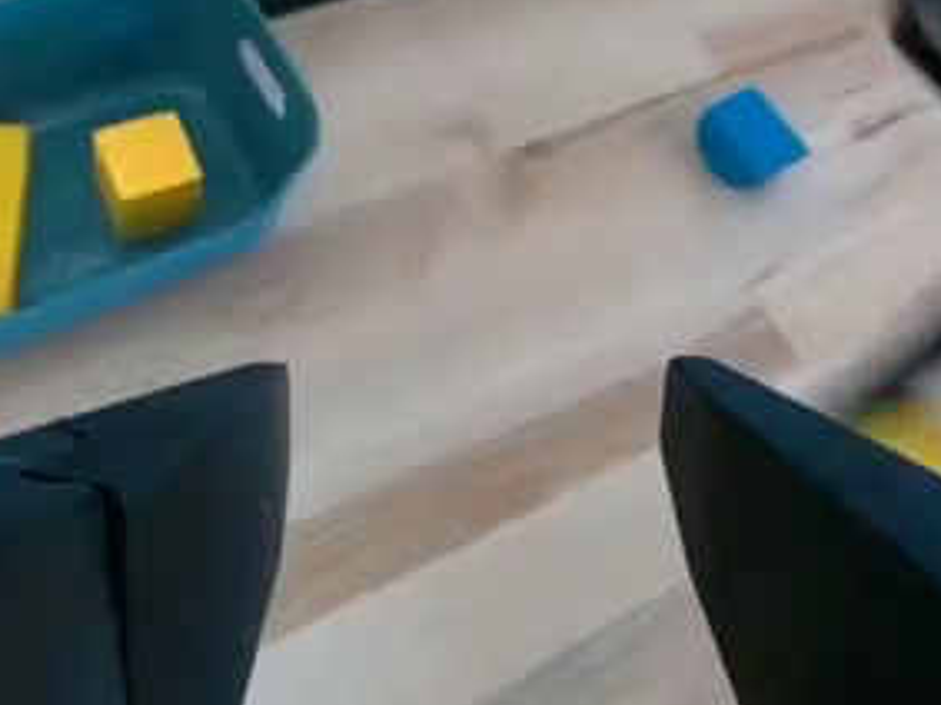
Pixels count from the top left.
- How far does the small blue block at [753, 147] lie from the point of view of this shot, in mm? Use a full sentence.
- The range from the camera to the small blue block at [753, 147] is 448 millimeters.
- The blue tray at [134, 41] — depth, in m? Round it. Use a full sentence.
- The estimated depth of the blue tray at [134, 41] from the camera is 0.41 meters.
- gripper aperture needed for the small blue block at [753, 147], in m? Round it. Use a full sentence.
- From the image, the width of the small blue block at [753, 147] is estimated at 0.04 meters.
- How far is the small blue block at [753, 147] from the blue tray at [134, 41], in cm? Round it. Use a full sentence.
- The distance separating the small blue block at [753, 147] and the blue tray at [134, 41] is roughly 25 centimeters.
